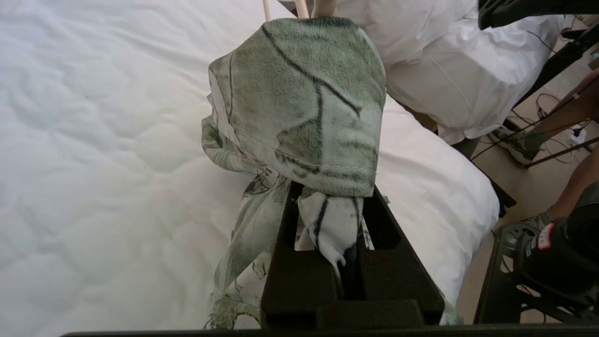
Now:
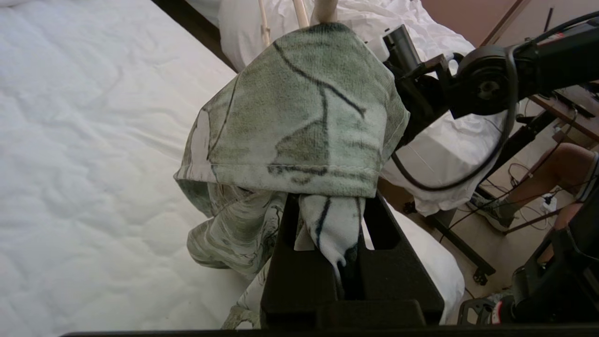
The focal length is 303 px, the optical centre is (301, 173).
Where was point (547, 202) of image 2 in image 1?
[576, 134]
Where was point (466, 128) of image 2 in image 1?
[507, 40]
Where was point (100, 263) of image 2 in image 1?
[87, 178]
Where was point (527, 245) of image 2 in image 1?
[549, 178]
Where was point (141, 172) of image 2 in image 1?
[129, 77]
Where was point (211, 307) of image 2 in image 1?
[222, 228]
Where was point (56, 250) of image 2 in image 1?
[34, 163]
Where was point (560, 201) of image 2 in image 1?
[589, 133]
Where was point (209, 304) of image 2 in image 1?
[219, 224]
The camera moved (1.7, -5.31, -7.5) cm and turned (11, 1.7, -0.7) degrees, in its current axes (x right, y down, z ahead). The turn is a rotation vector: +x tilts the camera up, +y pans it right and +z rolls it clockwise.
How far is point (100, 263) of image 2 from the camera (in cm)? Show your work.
Same point in image 1: (87, 178)
Lens distortion: small
Without the rotation = (87, 178) rotated by (-11, -1.7, 0.7) degrees = (68, 235)
Parallax in x = 68 - 100 = -32 px
Pixels from centre = 68 - 301 = -233 px
Depth = (focal length * move right - pixels from centre * move ahead) / parallax = (303 * 1.7 - (-233) * (-7.5)) / (-32) = (515.1 - 1747.5) / (-32) = -1232.4 / (-32) = 38.5 cm
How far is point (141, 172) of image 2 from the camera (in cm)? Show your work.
Same point in image 1: (129, 77)
Lens distortion: small
Without the rotation = (129, 77) rotated by (-11, -1.7, 0.7) degrees = (125, 135)
Parallax in y = 135 - 172 = -37 px
Pixels from centre = 135 - 173 = -38 px
Depth = (focal length * move down - pixels from centre * move ahead) / parallax = (303 * (-5.31) - (-38) * (-7.5)) / (-37) = (-1608.93 - 285) / (-37) = -1893.93 / (-37) = 51.2 cm
